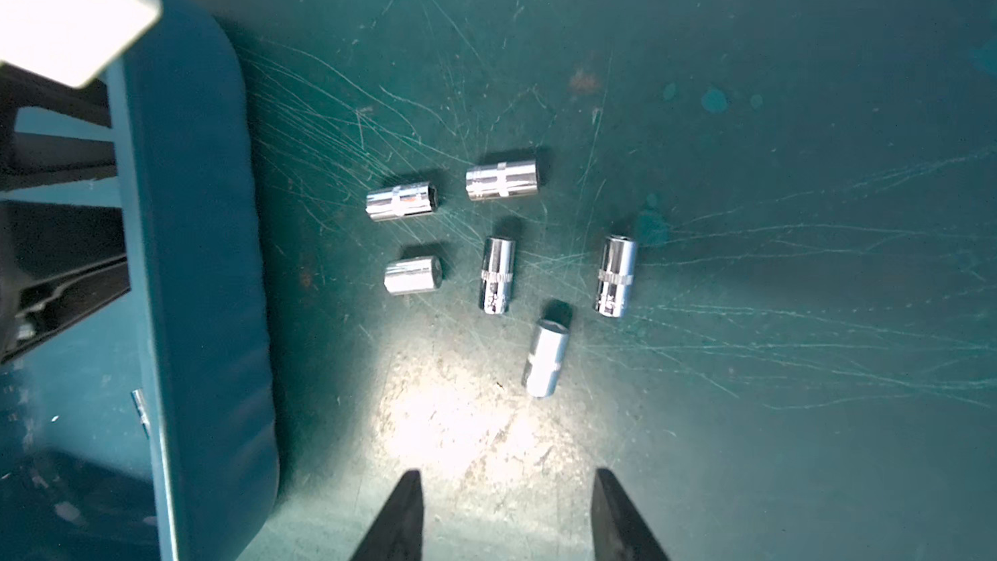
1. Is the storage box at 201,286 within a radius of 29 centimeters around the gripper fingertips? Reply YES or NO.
YES
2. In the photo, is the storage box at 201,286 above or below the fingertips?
above
